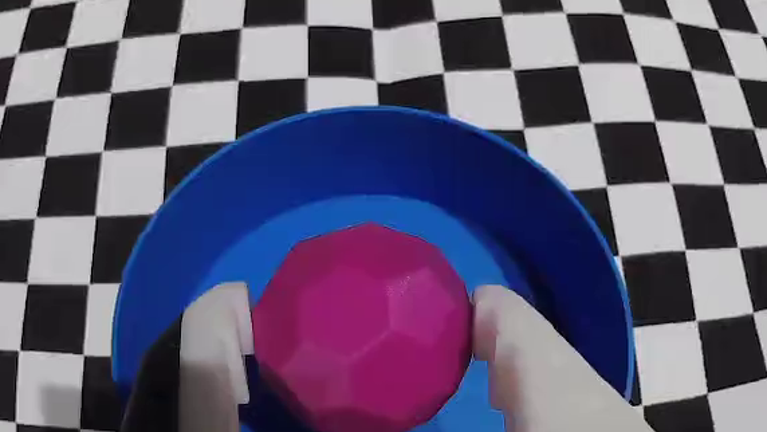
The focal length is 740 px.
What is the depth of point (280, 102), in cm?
20.3
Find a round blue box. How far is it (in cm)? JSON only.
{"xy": [325, 156], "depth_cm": 16.9}
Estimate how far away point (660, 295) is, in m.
0.181
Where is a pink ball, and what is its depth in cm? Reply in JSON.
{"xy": [362, 330], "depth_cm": 11.5}
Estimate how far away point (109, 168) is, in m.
0.192
